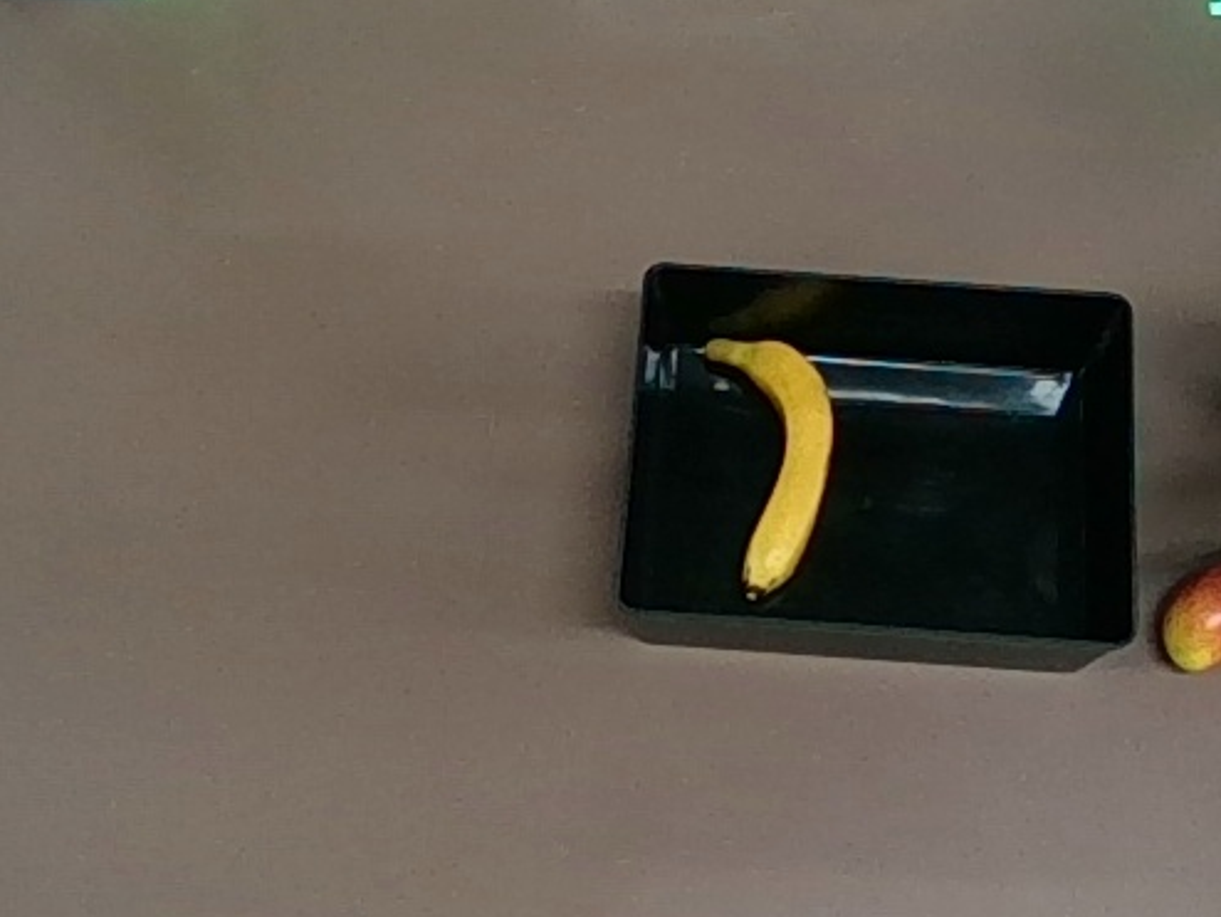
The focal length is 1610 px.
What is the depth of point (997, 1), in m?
1.253
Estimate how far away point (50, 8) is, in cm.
125.0
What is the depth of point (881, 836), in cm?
104.9
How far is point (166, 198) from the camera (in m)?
1.200
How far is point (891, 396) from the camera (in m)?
1.140
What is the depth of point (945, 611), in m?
1.096
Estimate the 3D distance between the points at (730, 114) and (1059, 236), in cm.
26.2
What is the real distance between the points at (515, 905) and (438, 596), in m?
0.216
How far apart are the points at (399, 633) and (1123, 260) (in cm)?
59.0
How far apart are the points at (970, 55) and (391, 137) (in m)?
0.446
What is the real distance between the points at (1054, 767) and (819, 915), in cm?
18.4
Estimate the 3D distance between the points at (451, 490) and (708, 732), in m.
0.247
